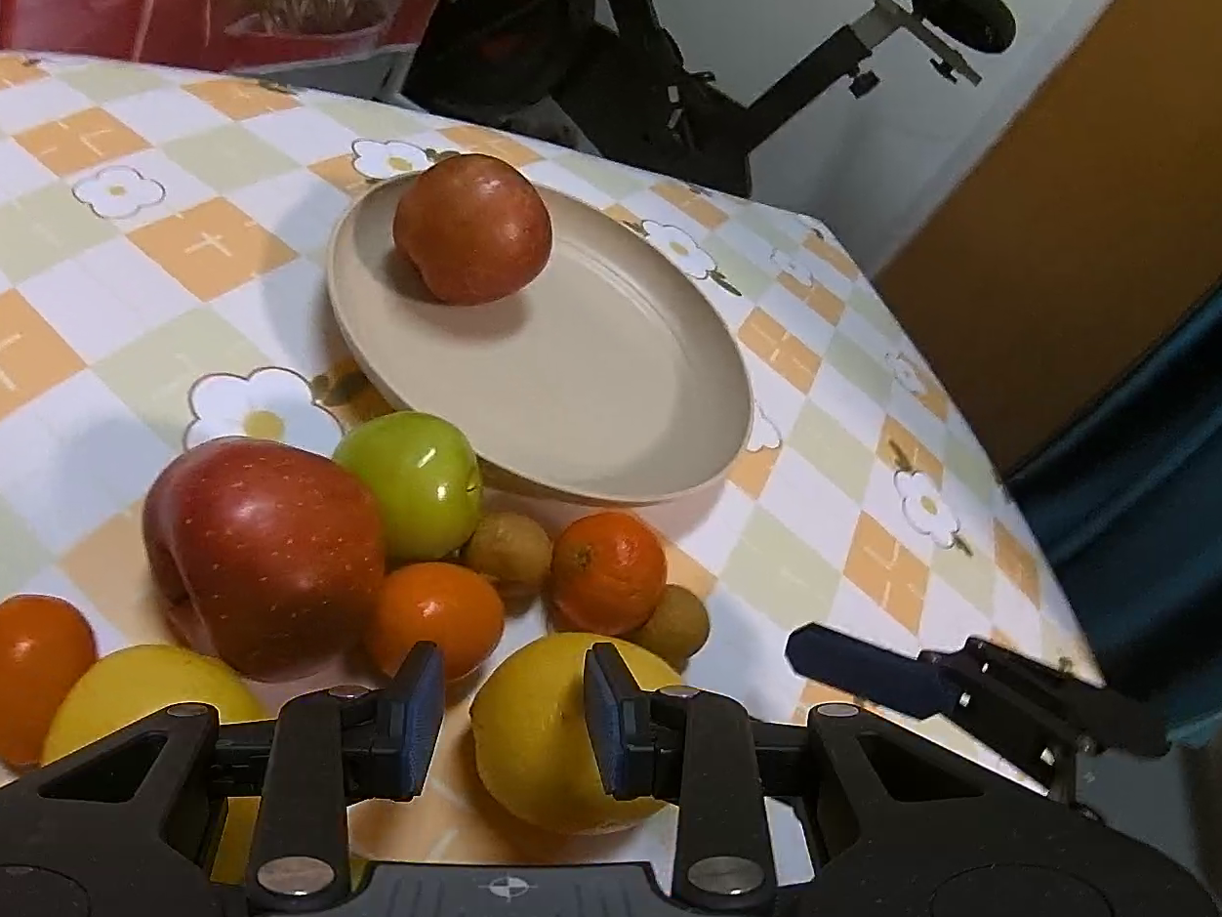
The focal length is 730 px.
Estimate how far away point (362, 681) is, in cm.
20.5
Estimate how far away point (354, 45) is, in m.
1.04
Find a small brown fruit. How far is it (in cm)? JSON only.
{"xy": [673, 632], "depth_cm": 23.5}
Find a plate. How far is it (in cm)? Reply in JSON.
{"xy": [603, 386], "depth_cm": 31.8}
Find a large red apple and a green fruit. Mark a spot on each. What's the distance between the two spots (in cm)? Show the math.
Large red apple: pixel (262, 535), depth ~ 15.5 cm
Green fruit: pixel (414, 460), depth ~ 20.4 cm
Difference across the image ~ 3.3 cm
Depth difference = 20.4 - 15.5 = 4.9 cm
Total distance = sqrt(difference across the image**2 + depth difference**2) = sqrt(3.3**2 + 4.9**2) = 5.9 cm
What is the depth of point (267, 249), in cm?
29.0
